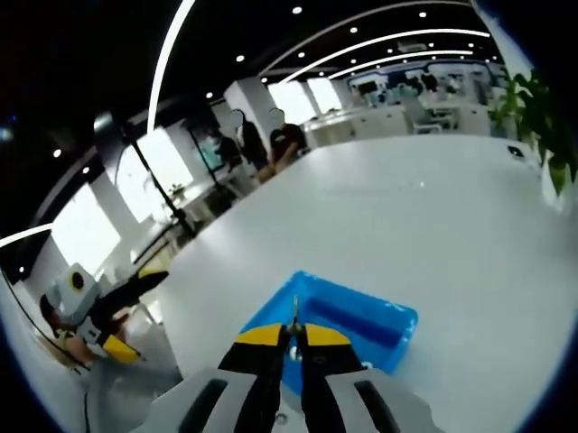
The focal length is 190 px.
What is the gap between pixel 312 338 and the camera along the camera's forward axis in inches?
3.29

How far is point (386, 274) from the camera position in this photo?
249 millimetres

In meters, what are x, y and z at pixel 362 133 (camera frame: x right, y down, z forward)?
(1.030, -1.407, 2.349)

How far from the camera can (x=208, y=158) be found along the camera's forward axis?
175.9 centimetres

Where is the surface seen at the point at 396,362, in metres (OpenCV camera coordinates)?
(0.087, 0.108, 0.113)

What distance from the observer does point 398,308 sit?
0.494ft

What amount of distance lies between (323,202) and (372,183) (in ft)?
0.494

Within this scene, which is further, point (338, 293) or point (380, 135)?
point (380, 135)

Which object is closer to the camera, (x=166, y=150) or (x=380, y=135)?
(x=380, y=135)

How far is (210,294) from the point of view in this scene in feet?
1.268

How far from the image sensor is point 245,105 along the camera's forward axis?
10.563ft

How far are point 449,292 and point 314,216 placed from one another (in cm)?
35.5

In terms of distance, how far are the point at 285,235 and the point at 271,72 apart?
4.898 meters

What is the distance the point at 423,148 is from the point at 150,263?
178.14 inches

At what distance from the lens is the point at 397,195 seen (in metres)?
0.392

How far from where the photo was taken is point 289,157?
2.138 meters
